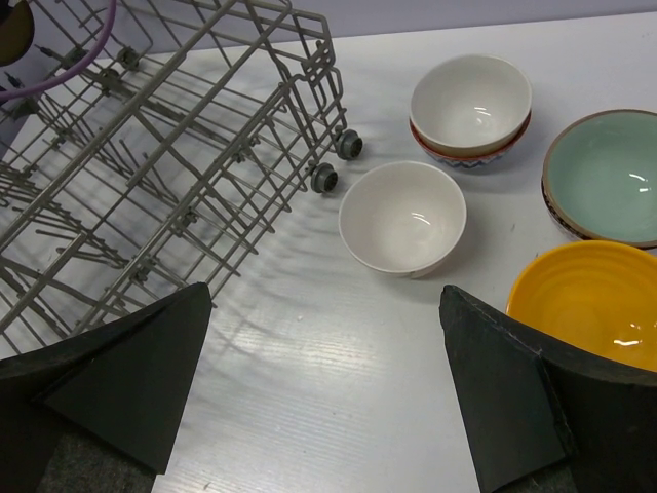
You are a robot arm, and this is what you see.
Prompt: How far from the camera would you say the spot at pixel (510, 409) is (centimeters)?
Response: 8.7 cm

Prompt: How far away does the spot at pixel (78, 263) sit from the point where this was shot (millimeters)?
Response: 513 mm

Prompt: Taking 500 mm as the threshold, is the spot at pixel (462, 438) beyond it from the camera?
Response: no

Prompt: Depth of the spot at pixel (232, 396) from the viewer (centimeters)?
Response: 40.2 cm

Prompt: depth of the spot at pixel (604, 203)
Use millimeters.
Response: 348 mm

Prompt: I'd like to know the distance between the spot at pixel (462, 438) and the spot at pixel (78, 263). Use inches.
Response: 19.4 in

